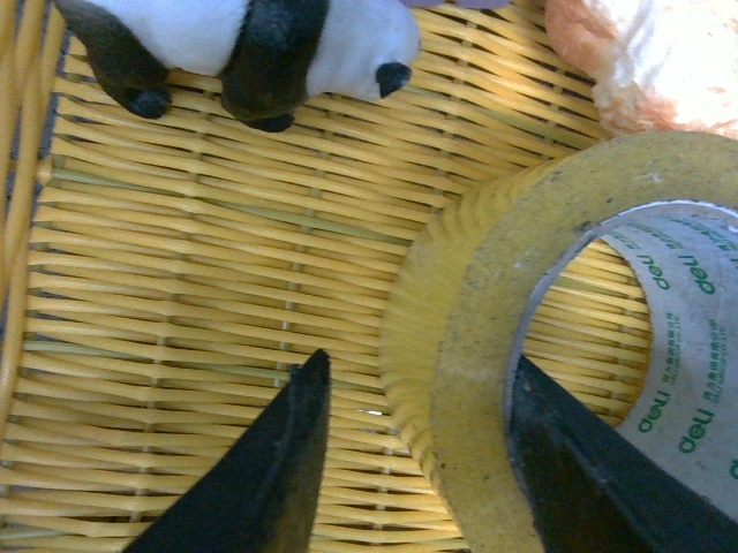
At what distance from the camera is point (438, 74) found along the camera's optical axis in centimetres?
13.5

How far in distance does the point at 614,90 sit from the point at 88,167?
0.14 metres

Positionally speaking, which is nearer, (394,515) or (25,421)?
(25,421)

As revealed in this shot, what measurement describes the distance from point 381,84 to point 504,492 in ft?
0.29

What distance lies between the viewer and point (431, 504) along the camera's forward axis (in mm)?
141

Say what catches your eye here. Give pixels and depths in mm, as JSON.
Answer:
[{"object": "panda toy", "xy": [208, 35], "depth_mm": 88}]

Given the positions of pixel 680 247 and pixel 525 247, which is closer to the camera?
pixel 525 247

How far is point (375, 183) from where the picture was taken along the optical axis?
0.439 feet

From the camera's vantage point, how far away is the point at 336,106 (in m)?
0.13

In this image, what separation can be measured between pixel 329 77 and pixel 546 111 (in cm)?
7.9

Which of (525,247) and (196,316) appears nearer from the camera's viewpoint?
(525,247)

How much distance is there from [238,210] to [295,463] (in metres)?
0.08

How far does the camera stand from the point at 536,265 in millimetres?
89

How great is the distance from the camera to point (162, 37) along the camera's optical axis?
89 mm

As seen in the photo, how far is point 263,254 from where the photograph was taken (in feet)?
0.42

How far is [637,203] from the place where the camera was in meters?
0.09

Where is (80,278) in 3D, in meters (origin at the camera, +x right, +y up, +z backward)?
(-0.074, 0.001, -0.117)

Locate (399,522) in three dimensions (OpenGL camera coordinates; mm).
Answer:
(9, -72, -138)
